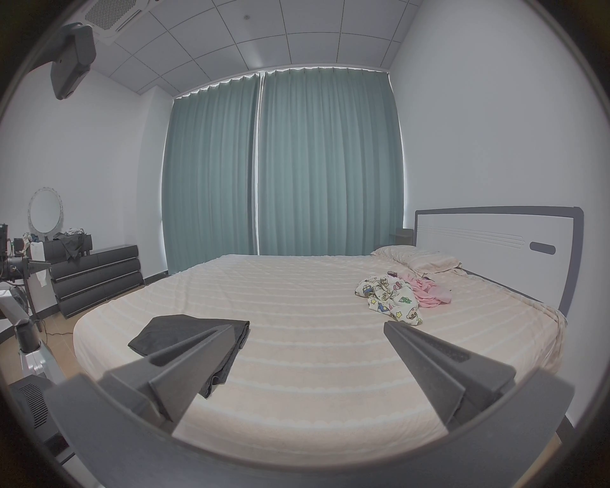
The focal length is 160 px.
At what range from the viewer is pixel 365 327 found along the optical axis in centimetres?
49.1

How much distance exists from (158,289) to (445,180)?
84.54 inches

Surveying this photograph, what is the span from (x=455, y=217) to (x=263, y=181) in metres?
1.927

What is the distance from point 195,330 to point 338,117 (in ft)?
7.666

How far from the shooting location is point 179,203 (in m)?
1.950

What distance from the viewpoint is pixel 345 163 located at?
177.6 centimetres

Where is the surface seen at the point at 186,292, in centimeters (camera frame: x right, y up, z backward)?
(-60.2, -24.3, -70.8)

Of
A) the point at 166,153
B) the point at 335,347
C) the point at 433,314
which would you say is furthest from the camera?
the point at 166,153

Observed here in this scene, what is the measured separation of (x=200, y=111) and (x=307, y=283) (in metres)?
2.767

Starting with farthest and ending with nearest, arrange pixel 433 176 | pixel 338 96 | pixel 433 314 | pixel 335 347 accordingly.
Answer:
1. pixel 338 96
2. pixel 433 176
3. pixel 433 314
4. pixel 335 347

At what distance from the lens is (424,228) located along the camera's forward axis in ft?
4.548

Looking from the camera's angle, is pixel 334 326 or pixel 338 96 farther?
pixel 338 96

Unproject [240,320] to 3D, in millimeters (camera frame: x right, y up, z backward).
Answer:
(-218, -259, -509)

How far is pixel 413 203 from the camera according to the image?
5.207 ft

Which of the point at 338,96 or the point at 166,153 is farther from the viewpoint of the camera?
the point at 166,153

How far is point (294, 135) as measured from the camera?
175.4 centimetres

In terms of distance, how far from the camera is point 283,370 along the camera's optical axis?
0.330 m

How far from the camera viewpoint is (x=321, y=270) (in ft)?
3.741

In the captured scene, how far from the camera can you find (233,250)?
6.656ft

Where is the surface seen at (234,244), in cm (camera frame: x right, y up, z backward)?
(-89.0, 0.1, -201.3)

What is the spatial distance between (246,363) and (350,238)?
1757mm

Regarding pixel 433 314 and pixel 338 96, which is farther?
pixel 338 96

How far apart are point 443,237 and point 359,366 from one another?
1340 mm
